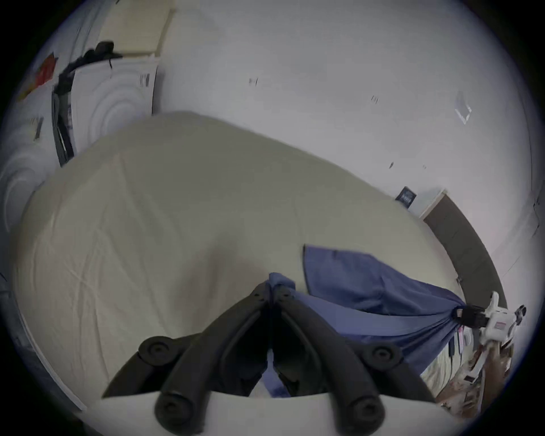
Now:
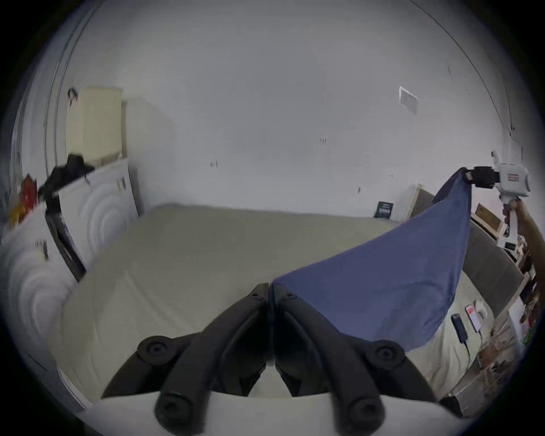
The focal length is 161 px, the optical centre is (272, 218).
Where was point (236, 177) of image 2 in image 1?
[272, 101]
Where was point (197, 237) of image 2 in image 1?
[212, 140]
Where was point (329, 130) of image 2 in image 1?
[383, 94]
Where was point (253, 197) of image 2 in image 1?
[283, 127]
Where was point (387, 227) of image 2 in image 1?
[404, 214]
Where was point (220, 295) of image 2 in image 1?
[222, 197]
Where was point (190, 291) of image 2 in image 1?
[185, 185]
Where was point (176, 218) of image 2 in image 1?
[193, 123]
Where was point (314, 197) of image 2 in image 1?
[345, 152]
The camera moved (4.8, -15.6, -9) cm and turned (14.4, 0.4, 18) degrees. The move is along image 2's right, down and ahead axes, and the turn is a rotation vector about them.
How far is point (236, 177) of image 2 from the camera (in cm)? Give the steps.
Match in image 1: (272, 101)
Lens distortion: too large to triangulate
Depth by eye ≈ 94.7 cm
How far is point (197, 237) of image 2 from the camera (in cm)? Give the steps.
Match in image 1: (212, 140)
Lens distortion: too large to triangulate
Depth by eye ≈ 68.6 cm
